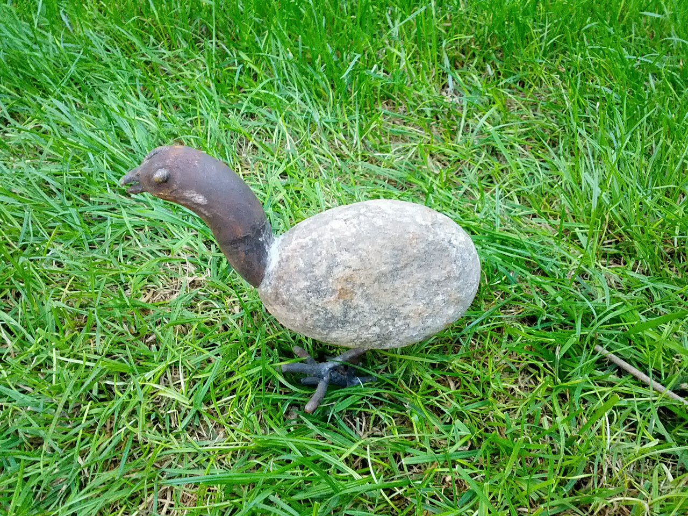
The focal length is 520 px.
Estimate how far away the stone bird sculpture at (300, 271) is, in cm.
37.4
